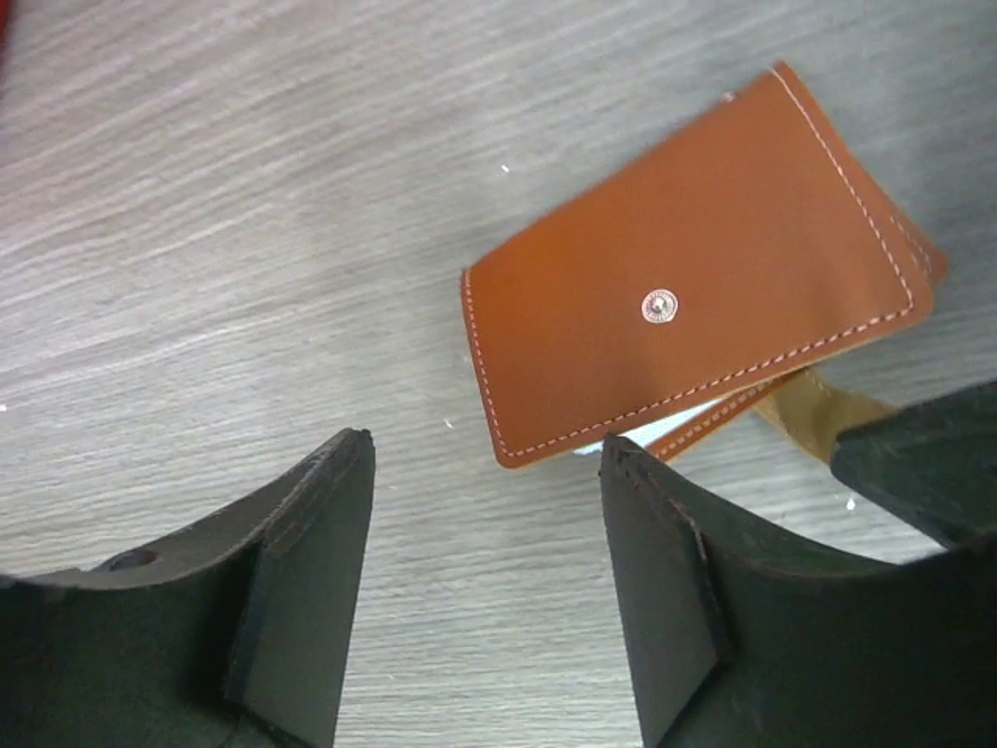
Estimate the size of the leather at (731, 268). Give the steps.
Real span ≈ 10.6 cm
Edge pixels: (489, 426), (869, 179)
Span in the image = √((869 − 489)² + (426 − 179)²) = 453 px
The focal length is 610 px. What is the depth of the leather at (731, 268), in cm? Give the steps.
Depth = focal length × real span / span in the image = 610 × 10.6 / 453 = 14.3 cm
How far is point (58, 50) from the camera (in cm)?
22.8
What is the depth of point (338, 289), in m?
0.213
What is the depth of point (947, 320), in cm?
16.7
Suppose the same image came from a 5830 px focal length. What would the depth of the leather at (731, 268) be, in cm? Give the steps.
Depth = focal length × real span / span in the image = 5830 × 10.6 / 453 = 136.4 cm
